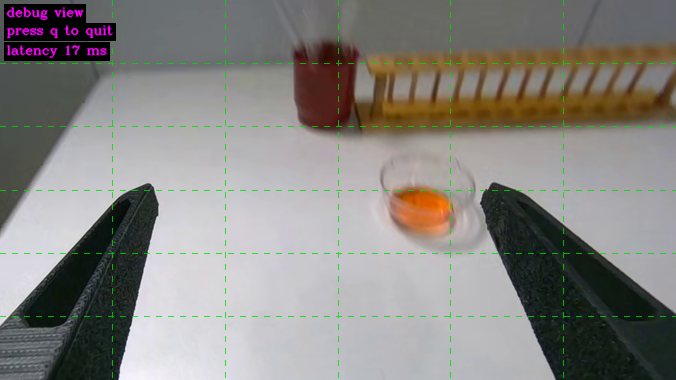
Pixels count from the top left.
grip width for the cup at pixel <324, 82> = 7cm
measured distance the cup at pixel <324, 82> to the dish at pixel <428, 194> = 18cm
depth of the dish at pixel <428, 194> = 44cm
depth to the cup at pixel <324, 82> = 50cm
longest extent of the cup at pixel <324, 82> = 11cm
